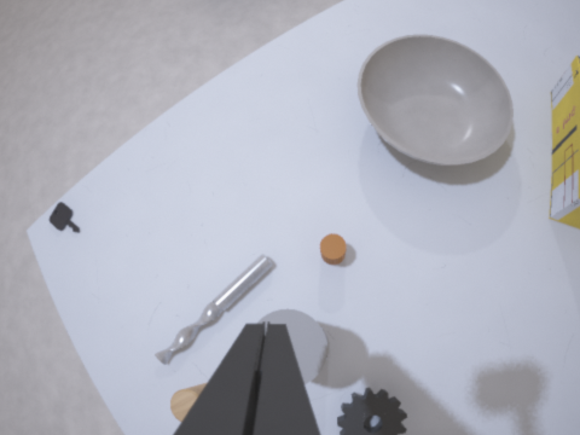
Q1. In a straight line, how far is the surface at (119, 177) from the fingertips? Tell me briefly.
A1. Roughly 26.3 centimeters.

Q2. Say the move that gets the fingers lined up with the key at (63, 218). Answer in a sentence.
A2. Slide 21.4 centimeters to the left and 1.0 centimeters up.

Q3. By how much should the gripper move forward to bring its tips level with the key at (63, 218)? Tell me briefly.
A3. About 18.8 centimeters, forward only.

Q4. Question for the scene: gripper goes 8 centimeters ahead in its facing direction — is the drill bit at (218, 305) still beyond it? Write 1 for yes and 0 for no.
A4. 1

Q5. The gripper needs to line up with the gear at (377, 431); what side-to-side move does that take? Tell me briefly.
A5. From here, 6.6 centimeters to the right.

